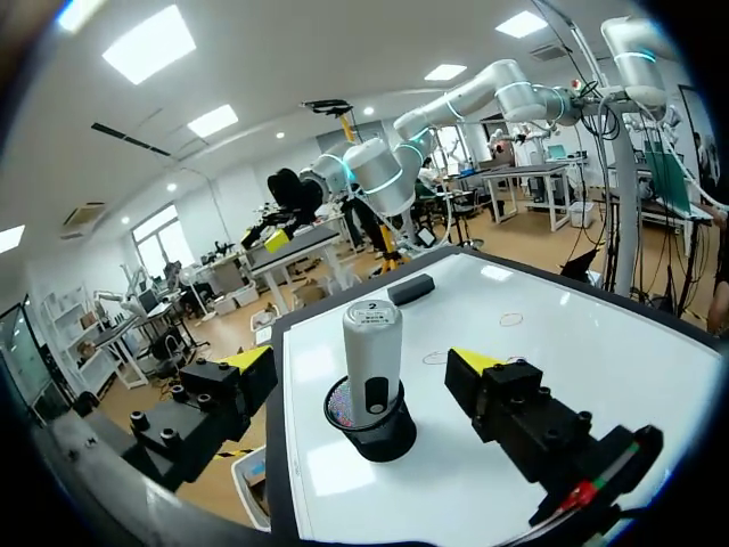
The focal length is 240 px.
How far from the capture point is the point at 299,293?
95.94 inches

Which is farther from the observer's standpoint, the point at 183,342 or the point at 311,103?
the point at 183,342

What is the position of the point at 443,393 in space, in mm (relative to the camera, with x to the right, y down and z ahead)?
(112, 179, 291)

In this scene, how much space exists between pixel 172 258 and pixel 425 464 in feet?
20.535

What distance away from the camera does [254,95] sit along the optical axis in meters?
2.158

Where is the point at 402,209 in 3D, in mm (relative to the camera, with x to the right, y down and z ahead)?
(88, -130, 533)

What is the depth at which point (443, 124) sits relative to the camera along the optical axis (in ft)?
2.208

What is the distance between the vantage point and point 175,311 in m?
2.322

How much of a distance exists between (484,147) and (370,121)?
295.8cm

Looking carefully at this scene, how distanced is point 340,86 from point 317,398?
149.50 inches

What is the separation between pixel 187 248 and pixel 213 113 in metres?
3.647

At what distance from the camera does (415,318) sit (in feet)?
1.623

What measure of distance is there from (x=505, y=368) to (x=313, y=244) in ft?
5.527

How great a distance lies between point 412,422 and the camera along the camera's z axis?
25.2 cm

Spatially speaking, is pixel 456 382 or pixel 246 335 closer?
pixel 456 382

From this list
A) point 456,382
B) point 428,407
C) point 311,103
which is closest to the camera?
point 456,382

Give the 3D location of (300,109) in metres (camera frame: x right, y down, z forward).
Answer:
(-1.031, -2.526, 3.206)

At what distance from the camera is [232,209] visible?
180.24 inches

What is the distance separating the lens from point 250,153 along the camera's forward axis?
4057 mm

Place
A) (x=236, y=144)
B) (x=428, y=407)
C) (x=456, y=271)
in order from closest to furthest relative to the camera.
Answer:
(x=428, y=407) < (x=456, y=271) < (x=236, y=144)

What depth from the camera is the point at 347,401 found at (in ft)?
0.778

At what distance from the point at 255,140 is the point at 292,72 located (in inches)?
73.70

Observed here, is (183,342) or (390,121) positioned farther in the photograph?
(390,121)
